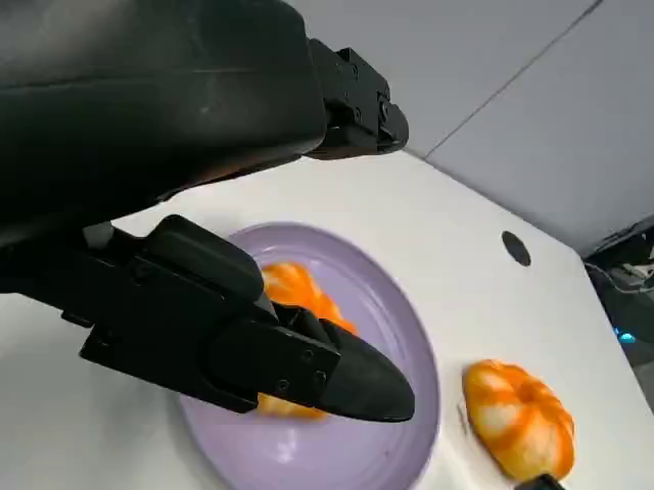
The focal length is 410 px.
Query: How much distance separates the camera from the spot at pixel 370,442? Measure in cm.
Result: 25.9
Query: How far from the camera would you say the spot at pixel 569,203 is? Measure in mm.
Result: 521
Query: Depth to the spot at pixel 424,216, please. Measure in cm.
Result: 43.6
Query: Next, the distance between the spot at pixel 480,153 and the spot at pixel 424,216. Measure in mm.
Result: 112
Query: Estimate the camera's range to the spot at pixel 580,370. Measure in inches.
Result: 17.3
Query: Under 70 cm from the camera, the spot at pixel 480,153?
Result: yes
